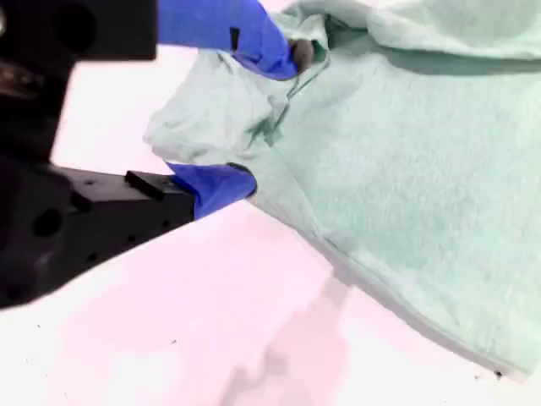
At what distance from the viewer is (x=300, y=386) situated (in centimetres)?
15.7

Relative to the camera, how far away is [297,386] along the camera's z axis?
157 millimetres
